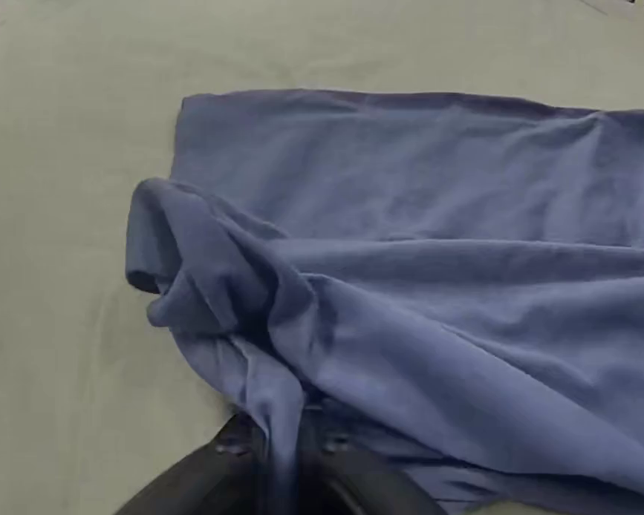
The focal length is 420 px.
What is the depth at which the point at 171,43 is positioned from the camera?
34.6 cm

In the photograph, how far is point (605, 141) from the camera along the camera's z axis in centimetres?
23.7

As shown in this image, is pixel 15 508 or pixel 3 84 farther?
pixel 3 84

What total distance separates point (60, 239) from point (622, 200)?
30.3 cm

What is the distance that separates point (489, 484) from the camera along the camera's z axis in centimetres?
11.7

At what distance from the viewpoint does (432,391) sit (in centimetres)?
12.6

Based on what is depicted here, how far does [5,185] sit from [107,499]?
198 mm

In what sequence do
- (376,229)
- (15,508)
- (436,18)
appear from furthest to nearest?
1. (436,18)
2. (376,229)
3. (15,508)

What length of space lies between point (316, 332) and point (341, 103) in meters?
0.177

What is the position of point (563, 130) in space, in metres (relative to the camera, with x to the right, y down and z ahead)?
(0.159, -0.080, 0.240)

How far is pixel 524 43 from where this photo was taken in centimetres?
40.5

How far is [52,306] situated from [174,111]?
0.161m

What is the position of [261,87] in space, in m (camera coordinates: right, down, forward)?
(-0.042, -0.123, 0.286)

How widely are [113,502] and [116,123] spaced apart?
23.2cm

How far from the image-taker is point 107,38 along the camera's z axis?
364 mm

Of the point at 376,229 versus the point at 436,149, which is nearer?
the point at 376,229

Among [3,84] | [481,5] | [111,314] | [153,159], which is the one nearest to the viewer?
[111,314]

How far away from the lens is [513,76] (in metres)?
0.336

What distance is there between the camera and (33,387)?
0.131 metres

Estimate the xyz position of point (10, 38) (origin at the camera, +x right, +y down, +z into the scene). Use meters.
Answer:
(-0.397, -0.284, 0.394)

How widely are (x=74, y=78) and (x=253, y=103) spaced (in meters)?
0.182

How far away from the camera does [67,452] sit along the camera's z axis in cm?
11.8

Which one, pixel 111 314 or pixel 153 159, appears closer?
pixel 111 314
